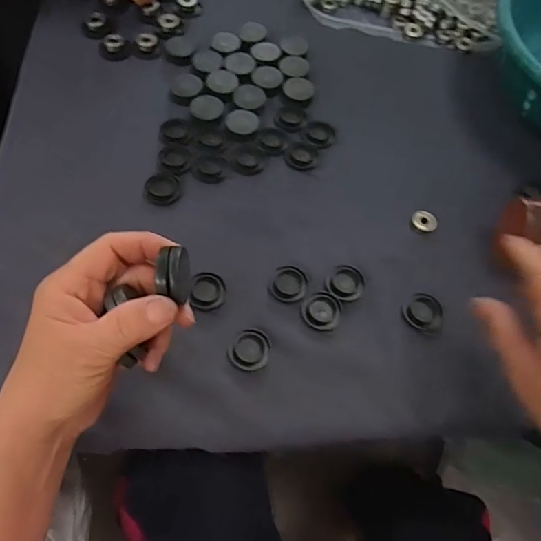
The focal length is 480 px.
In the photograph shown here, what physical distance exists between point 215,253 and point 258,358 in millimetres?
101

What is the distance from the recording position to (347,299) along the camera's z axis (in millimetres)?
402

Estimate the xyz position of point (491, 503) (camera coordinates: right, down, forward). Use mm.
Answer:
(329, 347, 718)

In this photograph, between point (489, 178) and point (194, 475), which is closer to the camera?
point (194, 475)

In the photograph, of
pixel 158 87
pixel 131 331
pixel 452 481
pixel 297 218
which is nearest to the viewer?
pixel 131 331

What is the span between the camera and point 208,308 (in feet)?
1.29

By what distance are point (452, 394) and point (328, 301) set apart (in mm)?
120

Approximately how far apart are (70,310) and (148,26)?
17.16 inches

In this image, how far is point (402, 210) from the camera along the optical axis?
0.45 m

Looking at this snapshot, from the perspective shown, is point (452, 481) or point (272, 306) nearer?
point (272, 306)

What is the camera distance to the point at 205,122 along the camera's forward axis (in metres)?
0.49

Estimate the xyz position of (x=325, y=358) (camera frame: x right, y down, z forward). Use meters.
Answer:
(0.043, 0.069, 0.377)

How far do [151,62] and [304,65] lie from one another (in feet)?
0.56

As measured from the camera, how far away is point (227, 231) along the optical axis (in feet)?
1.42

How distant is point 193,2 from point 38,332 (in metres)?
0.48

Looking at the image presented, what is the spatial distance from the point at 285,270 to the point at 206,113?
0.638 ft

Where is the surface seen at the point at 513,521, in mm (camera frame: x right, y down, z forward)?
(355, 366, 703)

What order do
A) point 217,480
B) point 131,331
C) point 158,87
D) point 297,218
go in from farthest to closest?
point 158,87
point 297,218
point 217,480
point 131,331

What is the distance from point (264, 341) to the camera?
15.02 inches

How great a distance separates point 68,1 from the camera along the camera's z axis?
581mm

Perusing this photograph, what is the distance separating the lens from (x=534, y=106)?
48.8 cm

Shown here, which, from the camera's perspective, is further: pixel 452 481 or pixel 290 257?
pixel 452 481

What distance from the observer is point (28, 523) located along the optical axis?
0.27m
